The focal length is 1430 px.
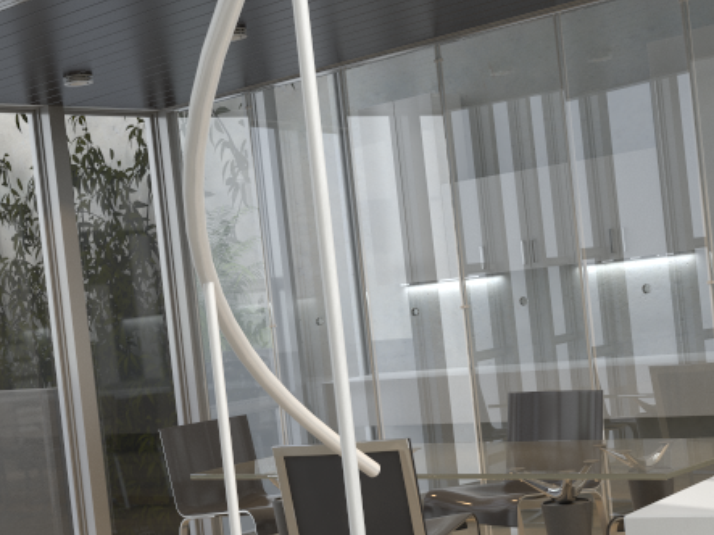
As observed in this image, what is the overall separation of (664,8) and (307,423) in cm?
455

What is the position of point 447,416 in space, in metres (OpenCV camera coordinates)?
(0.47, 0.78, 7.49)

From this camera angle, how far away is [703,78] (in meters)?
6.54

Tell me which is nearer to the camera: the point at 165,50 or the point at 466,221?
the point at 165,50

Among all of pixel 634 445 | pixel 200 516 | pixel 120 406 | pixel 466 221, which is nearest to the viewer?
pixel 634 445

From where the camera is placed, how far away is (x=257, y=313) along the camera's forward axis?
8287 mm

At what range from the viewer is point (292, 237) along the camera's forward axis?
8.10 metres

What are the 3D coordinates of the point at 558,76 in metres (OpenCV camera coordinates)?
(0.96, -0.91, 7.04)

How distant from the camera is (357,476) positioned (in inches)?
60.8

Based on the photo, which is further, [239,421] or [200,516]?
[239,421]

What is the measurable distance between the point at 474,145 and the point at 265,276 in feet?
5.21

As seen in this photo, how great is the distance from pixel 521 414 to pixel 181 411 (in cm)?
280

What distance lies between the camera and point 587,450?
18.5 ft

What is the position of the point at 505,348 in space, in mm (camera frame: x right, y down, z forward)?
(738, 411, 7256)

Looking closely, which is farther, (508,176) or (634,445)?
(508,176)

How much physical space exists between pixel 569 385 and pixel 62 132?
3160 millimetres

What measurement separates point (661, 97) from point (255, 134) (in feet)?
8.17

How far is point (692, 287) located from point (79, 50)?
9.78 ft

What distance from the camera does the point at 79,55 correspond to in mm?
6639

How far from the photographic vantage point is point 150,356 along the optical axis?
28.0ft

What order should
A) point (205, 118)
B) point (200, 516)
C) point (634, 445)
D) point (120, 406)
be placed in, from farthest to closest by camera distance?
1. point (120, 406)
2. point (200, 516)
3. point (634, 445)
4. point (205, 118)

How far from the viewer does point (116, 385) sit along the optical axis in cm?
830

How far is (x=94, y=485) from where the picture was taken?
793 cm
